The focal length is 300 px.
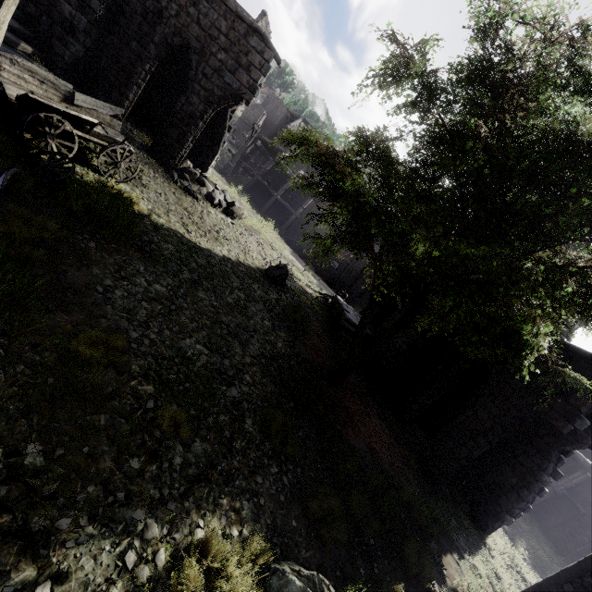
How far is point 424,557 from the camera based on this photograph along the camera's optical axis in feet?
22.5

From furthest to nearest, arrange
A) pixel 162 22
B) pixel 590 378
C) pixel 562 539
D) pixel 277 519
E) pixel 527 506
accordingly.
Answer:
pixel 562 539, pixel 162 22, pixel 527 506, pixel 590 378, pixel 277 519

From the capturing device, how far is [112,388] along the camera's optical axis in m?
4.45

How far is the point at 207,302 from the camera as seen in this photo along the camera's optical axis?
27.0ft

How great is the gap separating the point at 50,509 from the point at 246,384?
4.15 metres

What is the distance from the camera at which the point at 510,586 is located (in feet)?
31.6

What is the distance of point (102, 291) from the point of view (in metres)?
5.77

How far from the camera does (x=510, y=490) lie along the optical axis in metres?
11.4

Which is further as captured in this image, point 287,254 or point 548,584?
point 287,254

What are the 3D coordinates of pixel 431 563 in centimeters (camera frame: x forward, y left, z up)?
(670, -307, -606)

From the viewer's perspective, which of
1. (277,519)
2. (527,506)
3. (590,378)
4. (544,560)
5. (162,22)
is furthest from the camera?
(544,560)

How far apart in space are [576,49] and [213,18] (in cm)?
1274

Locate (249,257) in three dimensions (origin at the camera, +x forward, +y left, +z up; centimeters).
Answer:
(1373, 217, 178)

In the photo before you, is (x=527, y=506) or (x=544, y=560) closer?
(x=527, y=506)

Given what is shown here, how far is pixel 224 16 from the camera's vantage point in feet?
38.7

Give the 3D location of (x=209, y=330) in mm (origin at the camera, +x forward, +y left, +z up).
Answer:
(7375, 2155, -864)

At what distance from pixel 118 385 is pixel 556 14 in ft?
29.7

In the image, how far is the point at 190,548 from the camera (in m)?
3.62

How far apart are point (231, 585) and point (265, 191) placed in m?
28.1

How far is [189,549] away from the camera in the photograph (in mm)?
3625

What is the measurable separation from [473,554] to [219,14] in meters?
21.0

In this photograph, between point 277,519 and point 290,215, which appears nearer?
point 277,519

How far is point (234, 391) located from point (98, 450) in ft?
9.45
